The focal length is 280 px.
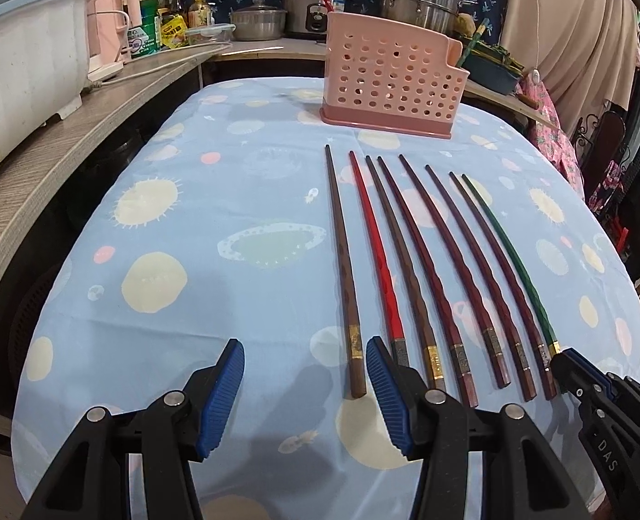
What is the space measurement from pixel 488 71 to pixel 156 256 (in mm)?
985

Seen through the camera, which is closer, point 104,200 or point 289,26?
point 104,200

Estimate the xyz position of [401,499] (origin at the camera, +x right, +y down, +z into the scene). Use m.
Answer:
(0.042, 0.115, 0.096)

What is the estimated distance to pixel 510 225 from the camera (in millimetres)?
236

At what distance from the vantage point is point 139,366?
0.409 feet

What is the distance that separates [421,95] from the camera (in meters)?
0.30

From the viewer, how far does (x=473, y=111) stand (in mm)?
488

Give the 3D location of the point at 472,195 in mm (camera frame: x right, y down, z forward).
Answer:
(159, -67, 257)

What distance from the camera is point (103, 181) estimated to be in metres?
0.40

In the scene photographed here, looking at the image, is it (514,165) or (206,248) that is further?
(514,165)

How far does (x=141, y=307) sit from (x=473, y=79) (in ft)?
3.38

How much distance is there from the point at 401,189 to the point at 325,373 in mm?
178

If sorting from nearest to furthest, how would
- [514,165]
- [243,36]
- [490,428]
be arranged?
1. [490,428]
2. [514,165]
3. [243,36]

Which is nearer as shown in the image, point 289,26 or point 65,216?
point 65,216

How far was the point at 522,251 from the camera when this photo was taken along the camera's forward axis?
214 mm

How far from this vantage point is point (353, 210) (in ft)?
0.72

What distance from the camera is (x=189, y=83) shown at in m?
0.49

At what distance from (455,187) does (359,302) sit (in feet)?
0.60

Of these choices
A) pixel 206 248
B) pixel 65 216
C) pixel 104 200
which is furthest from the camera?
pixel 65 216

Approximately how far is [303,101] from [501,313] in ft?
1.24

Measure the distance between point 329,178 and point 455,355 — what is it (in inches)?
6.93

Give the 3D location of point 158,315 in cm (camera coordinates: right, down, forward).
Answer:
(-9.6, 3.3, 14.7)

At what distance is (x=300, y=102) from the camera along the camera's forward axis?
37.1 cm
